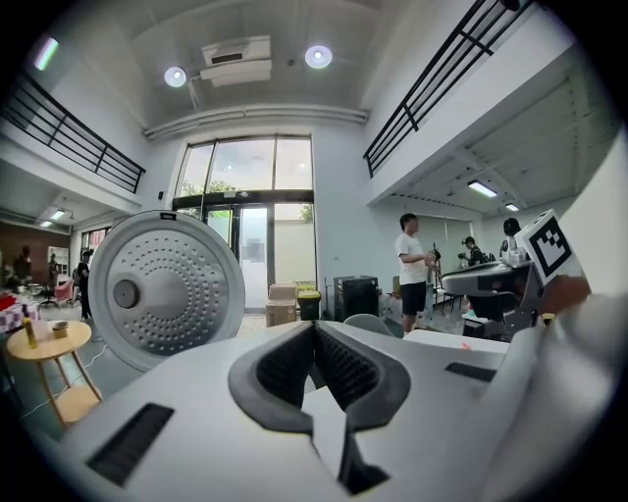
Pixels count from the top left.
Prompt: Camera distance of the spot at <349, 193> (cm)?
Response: 330.2cm

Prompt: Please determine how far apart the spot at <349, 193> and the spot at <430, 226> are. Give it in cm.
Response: 255.8cm

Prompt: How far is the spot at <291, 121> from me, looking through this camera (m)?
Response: 3.299m

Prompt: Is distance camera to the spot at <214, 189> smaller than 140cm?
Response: Nope

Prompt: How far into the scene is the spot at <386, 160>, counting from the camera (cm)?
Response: 271.8cm

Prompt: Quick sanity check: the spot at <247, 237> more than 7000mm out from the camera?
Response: Nope

